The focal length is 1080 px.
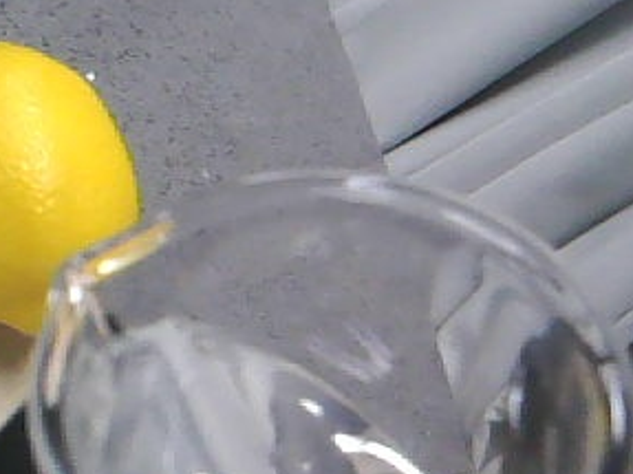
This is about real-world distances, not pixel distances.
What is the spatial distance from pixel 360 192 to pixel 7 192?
20.5cm

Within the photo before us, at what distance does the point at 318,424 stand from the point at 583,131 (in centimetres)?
50.2

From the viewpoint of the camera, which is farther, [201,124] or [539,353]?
[201,124]

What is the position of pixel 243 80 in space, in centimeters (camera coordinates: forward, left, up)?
(57.4, 3.9, 8.4)

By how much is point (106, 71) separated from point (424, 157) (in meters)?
0.255

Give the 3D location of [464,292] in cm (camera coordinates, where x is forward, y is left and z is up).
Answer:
(10.5, -1.4, -0.5)

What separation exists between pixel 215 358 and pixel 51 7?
0.376 meters

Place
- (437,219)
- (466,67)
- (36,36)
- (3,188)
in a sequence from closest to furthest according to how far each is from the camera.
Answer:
(437,219) < (3,188) < (36,36) < (466,67)

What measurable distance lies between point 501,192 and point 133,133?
24.1 cm

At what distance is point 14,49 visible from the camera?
0.317 m

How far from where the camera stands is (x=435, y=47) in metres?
0.668

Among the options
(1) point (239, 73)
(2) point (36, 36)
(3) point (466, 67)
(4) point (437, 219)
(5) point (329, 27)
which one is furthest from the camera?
(5) point (329, 27)

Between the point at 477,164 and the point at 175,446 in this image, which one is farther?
the point at 477,164

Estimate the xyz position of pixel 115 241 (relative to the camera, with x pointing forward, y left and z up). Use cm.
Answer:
(11.0, 2.0, 0.0)

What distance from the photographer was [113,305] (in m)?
0.110

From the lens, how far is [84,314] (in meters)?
0.108

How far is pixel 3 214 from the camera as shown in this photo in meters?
0.289

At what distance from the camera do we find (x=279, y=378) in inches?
4.75

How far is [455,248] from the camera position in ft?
0.337

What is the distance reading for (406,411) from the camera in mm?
117

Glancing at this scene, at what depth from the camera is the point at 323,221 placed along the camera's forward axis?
10.7cm

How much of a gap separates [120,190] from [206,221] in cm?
20.6

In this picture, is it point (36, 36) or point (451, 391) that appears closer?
point (451, 391)
